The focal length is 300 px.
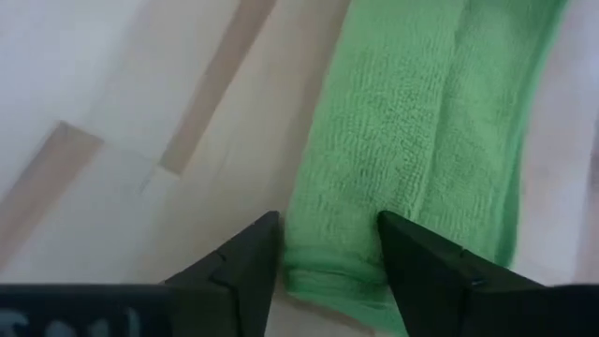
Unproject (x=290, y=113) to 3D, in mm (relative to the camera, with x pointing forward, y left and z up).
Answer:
(128, 4, 24)

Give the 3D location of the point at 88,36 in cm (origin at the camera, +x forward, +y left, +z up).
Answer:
(11.3, 8.0, 5.0)

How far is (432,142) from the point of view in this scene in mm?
121

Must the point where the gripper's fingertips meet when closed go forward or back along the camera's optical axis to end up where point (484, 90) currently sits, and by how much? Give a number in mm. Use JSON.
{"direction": "forward", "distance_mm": 28}

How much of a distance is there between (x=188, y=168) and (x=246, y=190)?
23mm

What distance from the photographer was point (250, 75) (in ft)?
0.415

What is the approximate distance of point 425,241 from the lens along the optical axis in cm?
7.9

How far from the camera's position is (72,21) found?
0.368ft

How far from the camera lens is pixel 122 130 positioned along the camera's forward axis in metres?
0.110

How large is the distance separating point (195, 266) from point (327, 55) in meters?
0.108

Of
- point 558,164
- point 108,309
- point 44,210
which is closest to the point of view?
point 108,309

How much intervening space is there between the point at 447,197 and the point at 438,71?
0.174ft

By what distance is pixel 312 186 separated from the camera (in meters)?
0.107

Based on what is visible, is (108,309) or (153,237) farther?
(153,237)

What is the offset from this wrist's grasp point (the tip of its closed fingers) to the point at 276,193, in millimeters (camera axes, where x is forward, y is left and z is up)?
(11, 20, 9)

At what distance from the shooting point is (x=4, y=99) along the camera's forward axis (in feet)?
0.332

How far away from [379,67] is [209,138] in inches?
2.85

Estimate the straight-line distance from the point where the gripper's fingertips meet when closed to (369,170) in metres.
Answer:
0.023

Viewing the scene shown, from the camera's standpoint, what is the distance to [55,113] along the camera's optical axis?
0.344ft

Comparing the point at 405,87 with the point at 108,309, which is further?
the point at 405,87

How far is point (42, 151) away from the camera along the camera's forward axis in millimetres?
102

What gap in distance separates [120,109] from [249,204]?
0.059 m

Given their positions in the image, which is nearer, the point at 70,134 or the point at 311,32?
the point at 70,134

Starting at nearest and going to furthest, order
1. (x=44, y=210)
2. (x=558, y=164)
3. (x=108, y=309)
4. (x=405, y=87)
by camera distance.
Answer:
(x=108, y=309)
(x=44, y=210)
(x=405, y=87)
(x=558, y=164)

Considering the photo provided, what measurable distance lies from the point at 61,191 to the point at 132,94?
42 millimetres

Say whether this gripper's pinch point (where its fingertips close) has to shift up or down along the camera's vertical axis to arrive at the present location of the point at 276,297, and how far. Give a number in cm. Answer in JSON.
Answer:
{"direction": "down", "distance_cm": 2.8}

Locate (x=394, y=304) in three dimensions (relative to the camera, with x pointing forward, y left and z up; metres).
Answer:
(0.106, -0.033, -0.047)
